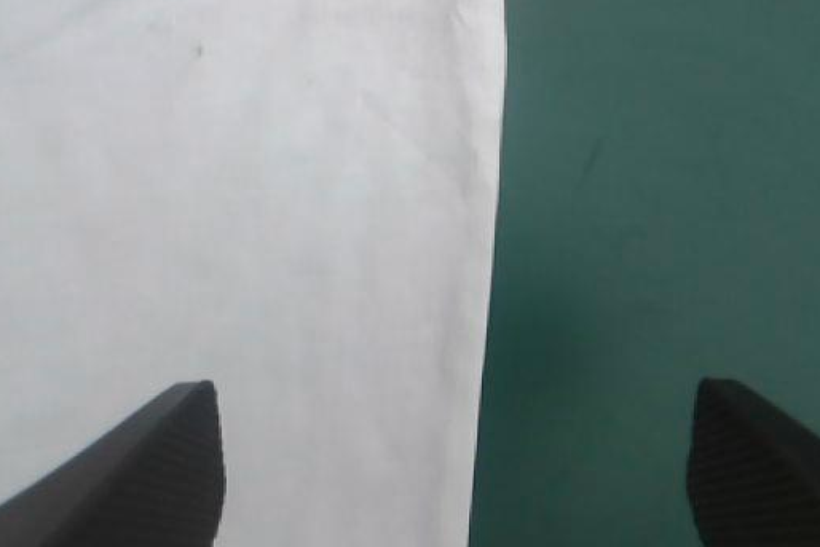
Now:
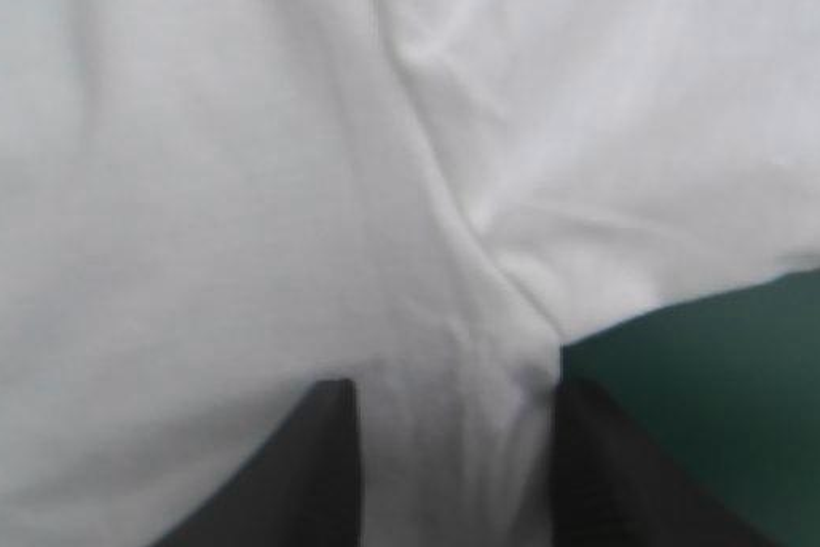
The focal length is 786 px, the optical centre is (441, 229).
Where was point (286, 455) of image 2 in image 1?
on the gripper
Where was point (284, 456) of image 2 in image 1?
on the gripper
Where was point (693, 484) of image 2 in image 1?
on the gripper
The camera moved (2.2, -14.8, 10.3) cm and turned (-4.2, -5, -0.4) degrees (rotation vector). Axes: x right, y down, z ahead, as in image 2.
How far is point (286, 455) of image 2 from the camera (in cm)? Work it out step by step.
In image 1: it moves with the camera, so can't triangulate
Estimated depth ≈ 9.4 cm
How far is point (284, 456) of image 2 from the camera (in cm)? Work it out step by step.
In image 1: it moves with the camera, so can't triangulate
Estimated depth ≈ 9.4 cm
